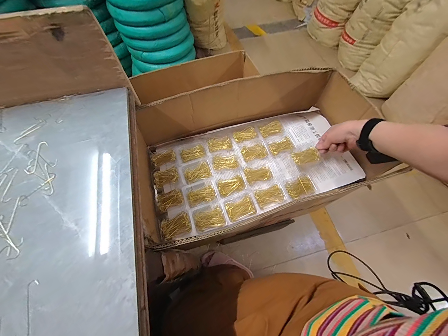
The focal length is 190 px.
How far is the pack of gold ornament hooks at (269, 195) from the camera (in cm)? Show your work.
Edge pixels: (256, 201), (282, 191)
True span ≈ 7.5 cm
Apparent span = sqrt((282 - 256)^2 + (201 - 191)^2) = 28 px
Depth = focal length * true span / apparent span = 190 * 7.5 / 28 = 50.9 cm
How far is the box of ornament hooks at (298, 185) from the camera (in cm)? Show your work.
Edge pixels: (287, 193), (312, 182)
True span ≈ 7.4 cm
Apparent span = sqrt((312 - 287)^2 + (193 - 182)^2) = 27 px
Depth = focal length * true span / apparent span = 190 * 7.4 / 27 = 52.1 cm
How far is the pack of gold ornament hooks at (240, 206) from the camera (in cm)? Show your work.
Edge pixels: (226, 213), (253, 203)
True span ≈ 7.3 cm
Apparent span = sqrt((253 - 226)^2 + (213 - 203)^2) = 29 px
Depth = focal length * true span / apparent span = 190 * 7.3 / 29 = 47.8 cm
